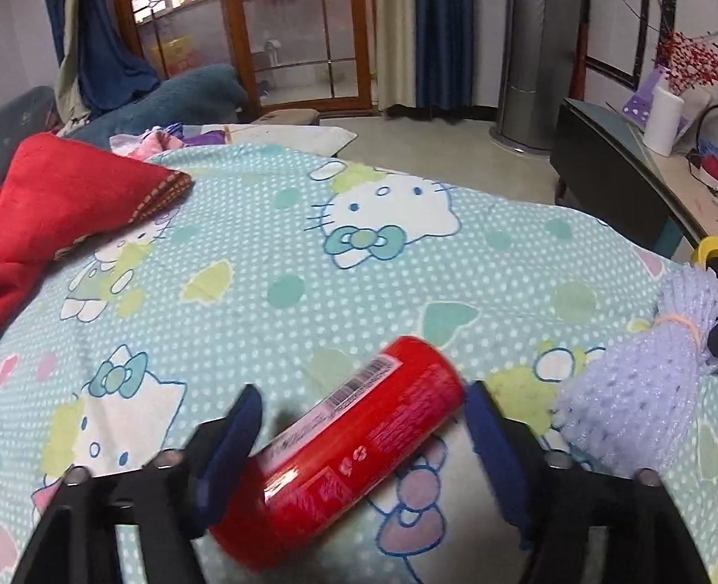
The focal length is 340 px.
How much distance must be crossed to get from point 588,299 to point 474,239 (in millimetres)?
74

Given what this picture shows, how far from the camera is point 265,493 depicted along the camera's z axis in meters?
0.081

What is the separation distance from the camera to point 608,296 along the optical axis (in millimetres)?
152

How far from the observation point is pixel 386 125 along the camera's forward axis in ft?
5.742

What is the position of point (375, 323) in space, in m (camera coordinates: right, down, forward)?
(0.007, 0.014, 0.154)

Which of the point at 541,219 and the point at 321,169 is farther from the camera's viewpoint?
the point at 321,169

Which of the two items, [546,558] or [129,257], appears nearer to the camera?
[546,558]

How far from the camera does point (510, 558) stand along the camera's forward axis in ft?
0.267

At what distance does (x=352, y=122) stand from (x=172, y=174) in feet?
5.962

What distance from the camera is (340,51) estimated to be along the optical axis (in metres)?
1.748

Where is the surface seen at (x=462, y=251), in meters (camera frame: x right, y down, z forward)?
(0.056, -0.022, 0.181)

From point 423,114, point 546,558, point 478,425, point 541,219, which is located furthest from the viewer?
point 423,114

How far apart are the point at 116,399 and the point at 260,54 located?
7.720 feet

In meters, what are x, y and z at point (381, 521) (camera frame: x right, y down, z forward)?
(0.008, 0.077, 0.097)

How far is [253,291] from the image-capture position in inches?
6.83

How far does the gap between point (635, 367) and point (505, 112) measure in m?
1.772

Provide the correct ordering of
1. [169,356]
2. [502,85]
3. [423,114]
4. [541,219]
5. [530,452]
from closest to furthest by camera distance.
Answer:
[530,452] < [169,356] < [541,219] < [502,85] < [423,114]

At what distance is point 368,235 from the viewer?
0.643 ft

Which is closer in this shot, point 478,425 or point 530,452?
point 530,452

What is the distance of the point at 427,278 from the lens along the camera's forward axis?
0.171 meters

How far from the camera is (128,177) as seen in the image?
216 mm

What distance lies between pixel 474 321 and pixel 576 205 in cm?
112.9

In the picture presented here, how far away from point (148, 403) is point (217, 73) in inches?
79.60
